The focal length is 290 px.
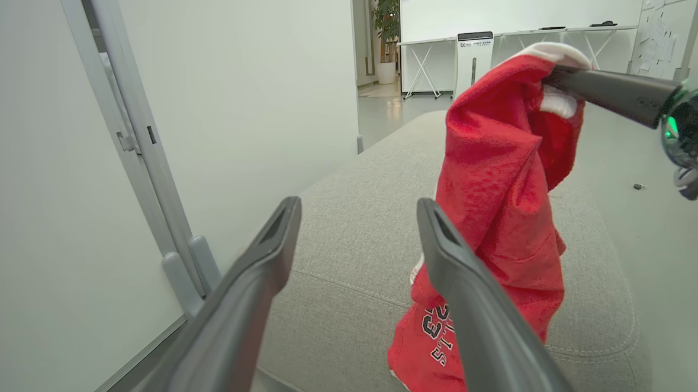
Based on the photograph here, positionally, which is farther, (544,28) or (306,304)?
(544,28)

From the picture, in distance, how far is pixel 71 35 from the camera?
0.428m

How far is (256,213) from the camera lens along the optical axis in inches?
33.17

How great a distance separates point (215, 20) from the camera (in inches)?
25.42

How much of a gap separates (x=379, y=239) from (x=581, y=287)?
0.229 metres

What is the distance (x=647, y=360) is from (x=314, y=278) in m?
0.351

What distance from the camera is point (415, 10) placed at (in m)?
3.378

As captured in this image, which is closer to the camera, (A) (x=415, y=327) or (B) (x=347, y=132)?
(A) (x=415, y=327)

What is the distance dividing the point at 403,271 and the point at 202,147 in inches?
21.56

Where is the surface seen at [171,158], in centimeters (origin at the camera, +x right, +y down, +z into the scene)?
(-37.2, -7.8, 60.2)

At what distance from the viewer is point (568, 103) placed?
0.584 feet

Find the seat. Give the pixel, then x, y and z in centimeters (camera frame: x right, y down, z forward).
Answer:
(350, 254), at (0.3, 7.8, 38.9)

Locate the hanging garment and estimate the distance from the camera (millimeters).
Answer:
[504,194], 172 millimeters

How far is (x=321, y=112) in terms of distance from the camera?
3.576 feet

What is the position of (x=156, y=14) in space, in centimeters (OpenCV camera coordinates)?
(-36.7, -34.7, 53.2)

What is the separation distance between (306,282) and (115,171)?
41.7 cm

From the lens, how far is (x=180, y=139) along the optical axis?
613mm

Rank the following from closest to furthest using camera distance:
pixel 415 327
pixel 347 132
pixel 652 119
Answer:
pixel 652 119 → pixel 415 327 → pixel 347 132

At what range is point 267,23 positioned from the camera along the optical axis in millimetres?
792
